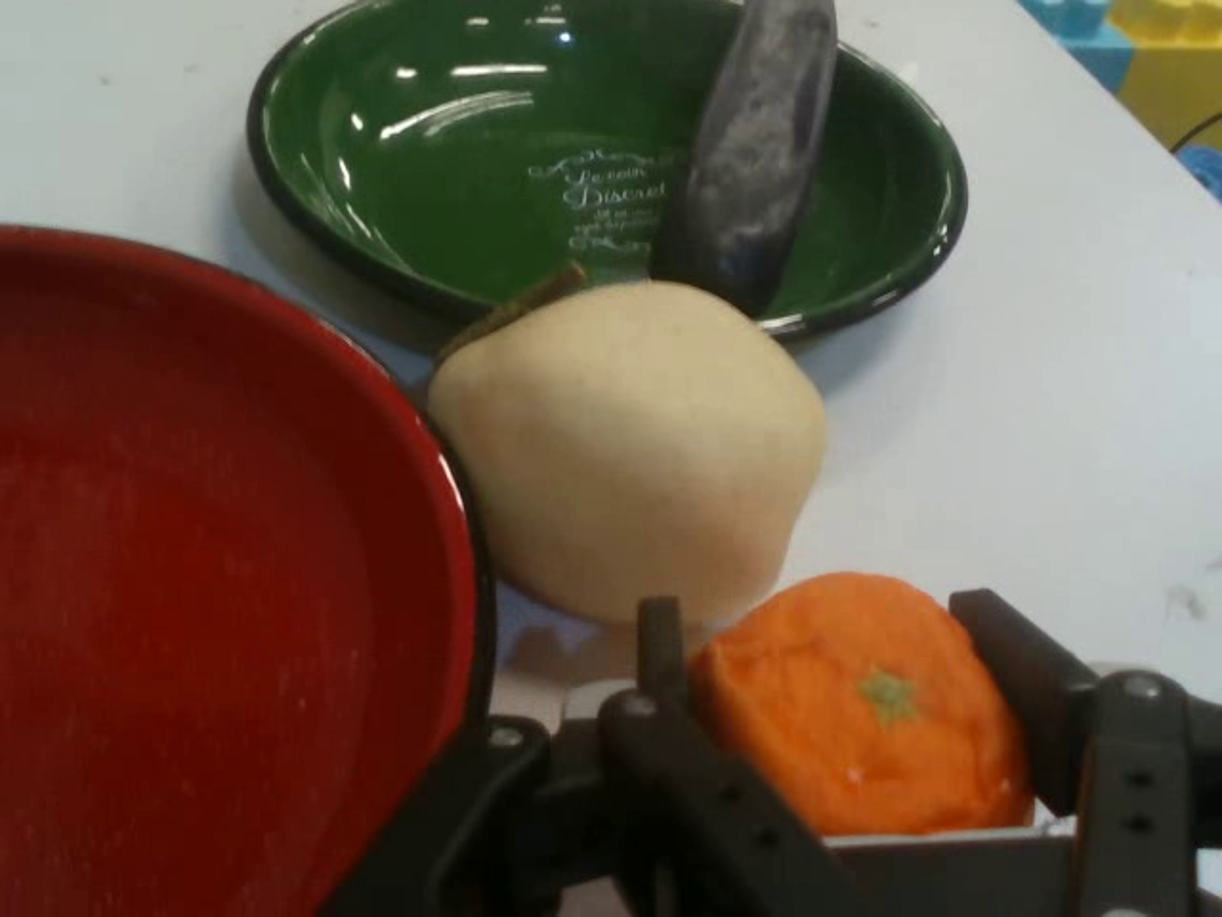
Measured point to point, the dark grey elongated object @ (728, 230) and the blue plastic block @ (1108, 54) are 1011 mm apart.
